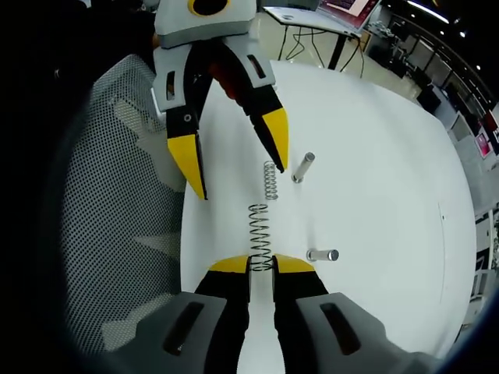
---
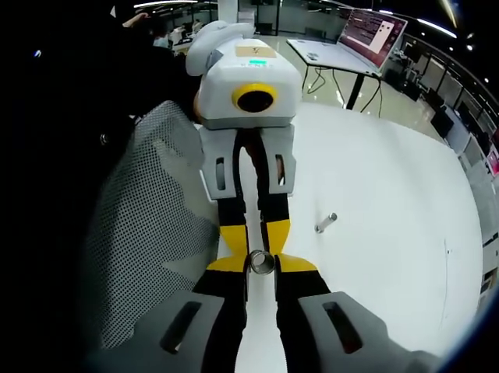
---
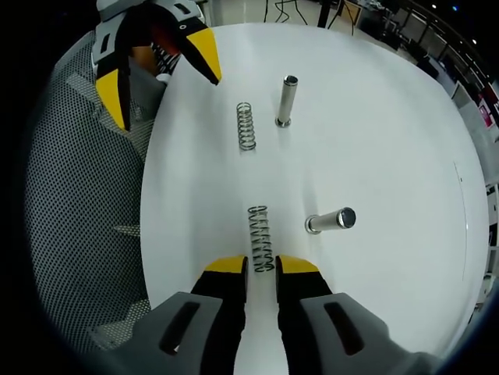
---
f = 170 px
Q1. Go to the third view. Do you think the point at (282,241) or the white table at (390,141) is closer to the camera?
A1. the point at (282,241)

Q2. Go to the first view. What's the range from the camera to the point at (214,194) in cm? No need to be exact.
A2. 22 cm

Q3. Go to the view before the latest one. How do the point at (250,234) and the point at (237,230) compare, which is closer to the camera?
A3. the point at (237,230)

